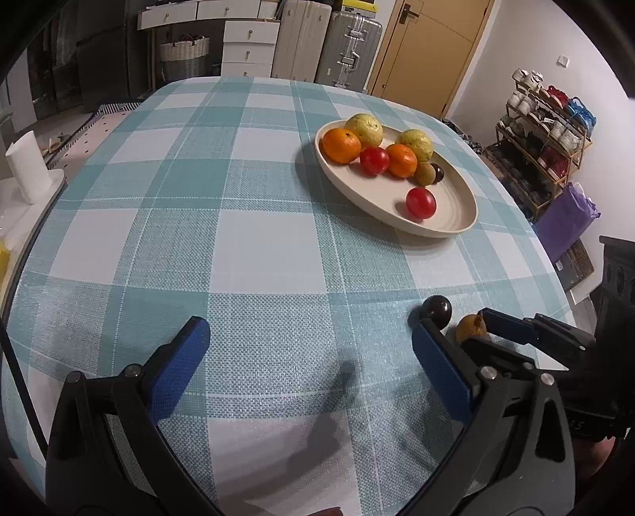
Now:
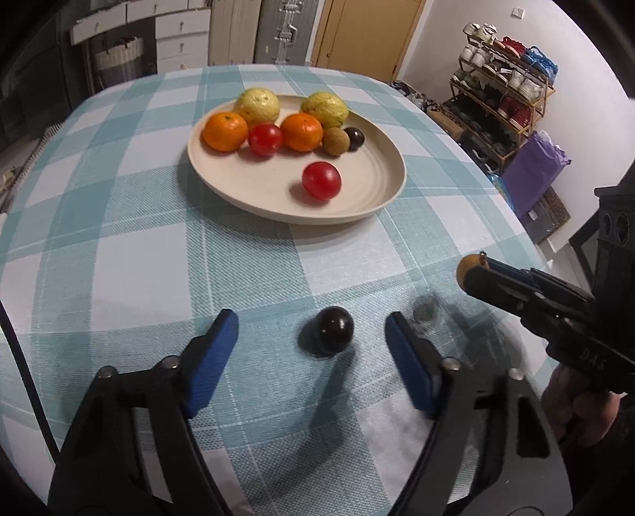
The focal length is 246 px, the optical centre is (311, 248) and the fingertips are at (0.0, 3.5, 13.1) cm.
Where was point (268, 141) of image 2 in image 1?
[379, 162]
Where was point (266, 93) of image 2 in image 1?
[376, 121]
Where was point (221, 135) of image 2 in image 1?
[342, 148]
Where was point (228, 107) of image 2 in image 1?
[338, 124]
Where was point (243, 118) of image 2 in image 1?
[358, 138]
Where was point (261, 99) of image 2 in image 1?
[373, 126]
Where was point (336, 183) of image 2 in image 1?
[433, 206]
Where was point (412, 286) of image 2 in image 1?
[478, 295]
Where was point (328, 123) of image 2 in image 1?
[419, 157]
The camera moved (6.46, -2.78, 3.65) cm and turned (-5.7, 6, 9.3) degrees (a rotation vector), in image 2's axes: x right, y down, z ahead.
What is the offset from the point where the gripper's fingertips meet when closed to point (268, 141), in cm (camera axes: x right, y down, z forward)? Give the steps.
In image 1: (379, 162)
Lens distortion: too large to triangulate
Depth by eye ≈ 18.9 cm
Right of the camera ≈ -3.6 cm
Down from the camera ≈ -8.9 cm
From the fingertips = (right, down, depth) - fingertips = (-3.6, -8.9, 18.9) - (0.0, 3.5, 13.1) = (-3.6, -12.4, 5.8) cm
Is that point where the fingertips would close? no
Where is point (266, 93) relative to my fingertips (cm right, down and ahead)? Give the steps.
In image 1: (376, 121)
Lens distortion: too large to triangulate
Depth by eye ≈ 19.7 cm
Right of the camera ≈ -4.3 cm
Down from the camera ≈ -14.8 cm
From the fingertips = (right, down, depth) - fingertips = (-4.3, -14.8, 19.7) - (0.0, 3.5, 13.1) = (-4.3, -18.3, 6.6) cm
Is that point where the fingertips would close? no
